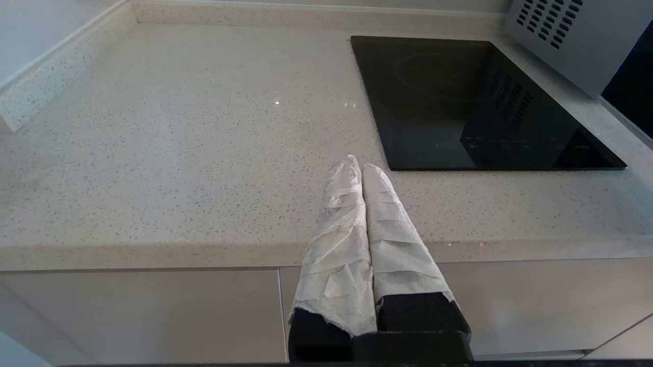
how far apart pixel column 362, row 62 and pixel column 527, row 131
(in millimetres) about 295 mm
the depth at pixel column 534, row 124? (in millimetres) about 474 mm
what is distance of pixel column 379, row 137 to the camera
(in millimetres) about 431 mm
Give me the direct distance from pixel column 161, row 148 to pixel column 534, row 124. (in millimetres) about 505 mm
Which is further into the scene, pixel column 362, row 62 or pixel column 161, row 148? pixel column 362, row 62
